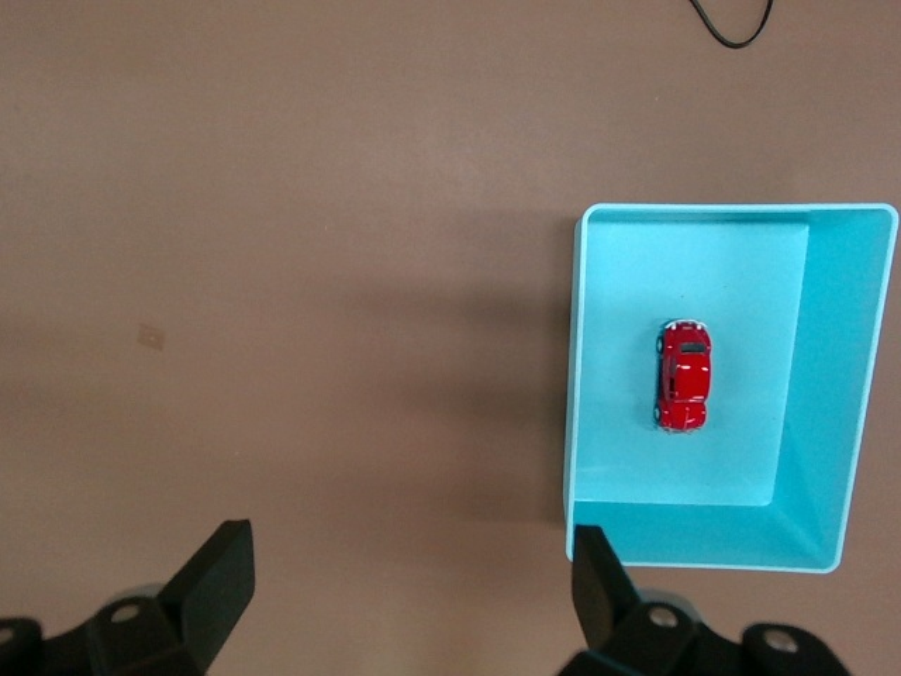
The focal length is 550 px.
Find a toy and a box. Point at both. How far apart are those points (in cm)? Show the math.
Toy: at (686, 375), depth ≈ 51.2 cm
Box: at (831, 423), depth ≈ 48.7 cm
Offset in the image plane ≈ 12.8 cm
Depth offset = 51.2 − 48.7 = 2.5 cm
Distance = √(offset in the image plane² + depth offset²) = √(12.8² + 2.5²) = 13.0 cm
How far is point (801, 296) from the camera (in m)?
0.53
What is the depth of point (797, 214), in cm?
46.5
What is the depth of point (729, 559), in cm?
49.8
